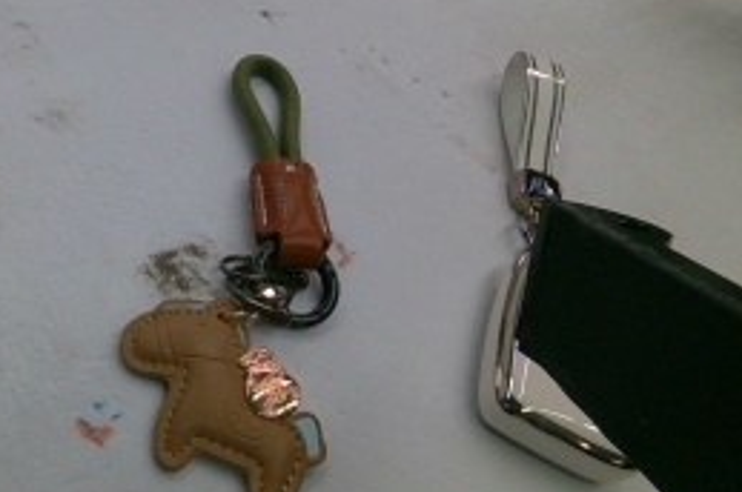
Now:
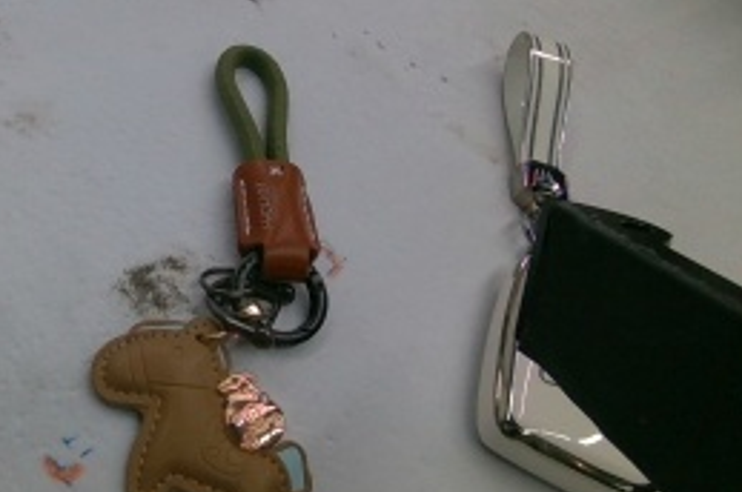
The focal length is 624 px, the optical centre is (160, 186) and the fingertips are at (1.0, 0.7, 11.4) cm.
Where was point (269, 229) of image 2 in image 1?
[285, 220]
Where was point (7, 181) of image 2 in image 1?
[38, 171]
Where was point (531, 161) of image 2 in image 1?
[528, 169]
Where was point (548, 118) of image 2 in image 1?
[543, 131]
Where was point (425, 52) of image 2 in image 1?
[427, 69]
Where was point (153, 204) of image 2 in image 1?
[175, 196]
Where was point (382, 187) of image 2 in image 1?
[388, 189]
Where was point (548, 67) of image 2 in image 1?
[543, 85]
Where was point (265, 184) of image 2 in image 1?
[280, 179]
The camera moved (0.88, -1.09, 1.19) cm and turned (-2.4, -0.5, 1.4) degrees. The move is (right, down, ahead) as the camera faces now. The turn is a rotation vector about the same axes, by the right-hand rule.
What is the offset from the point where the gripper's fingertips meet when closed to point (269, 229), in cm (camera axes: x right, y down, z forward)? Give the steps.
In image 1: (285, 220)
Lens distortion: small
With the camera's turn undone = (285, 220) rotated by (2.4, 0.5, -1.4) degrees = (291, 191)
Shift in y = 191 − 229 = -38 px
Pixels from centre = 191 − 186 = 5 px
Depth = (focal length × move down − pixels from centre × move ahead) ÷ shift = (624 × (-1.09) − 5 × 1.19) ÷ (-38) = (-680.16 − 5.95) ÷ (-38) = -686.11 ÷ (-38) = 18.1 cm
Right of the camera = (x − centre x) × depth ÷ focal length = (269 − 160) × 18.1 ÷ 624 = 3.2 cm
Down from the camera = (y − centre y) × depth ÷ focal length = (229 − 186) × 18.1 ÷ 624 = 1.2 cm
From the fingertips = (right, down, depth) − fingertips = (3.2, 1.2, 18.1) − (1.0, 0.7, 11.4) = (2.2, 0.5, 6.7) cm
Between the fingers? no
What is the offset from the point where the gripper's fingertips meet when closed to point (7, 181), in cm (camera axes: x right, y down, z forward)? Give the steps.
In image 1: (38, 171)
Lens distortion: small
With the camera's turn undone = (38, 171) rotated by (2.4, 0.5, -1.4) degrees = (43, 148)
Shift in x = 43 − 7 = 36 px
Pixels from centre = 43 − 160 = -117 px
Depth = (focal length × move right − pixels from centre × move ahead) ÷ shift = (624 × 0.88 − (-117) × 1.19) ÷ 36 = (549.12 − (-139.23)) ÷ 36 = 688.35 ÷ 36 = 19.1 cm
Right of the camera = (x − centre x) × depth ÷ focal length = (7 − 160) × 19.1 ÷ 624 = -4.7 cm
Down from the camera = (y − centre y) × depth ÷ focal length = (181 − 186) × 19.1 ÷ 624 = -0.2 cm
From the fingertips = (right, down, depth) − fingertips = (-4.7, -0.2, 19.1) − (1.0, 0.7, 11.4) = (-5.7, -0.9, 7.7) cm
Between the fingers? no
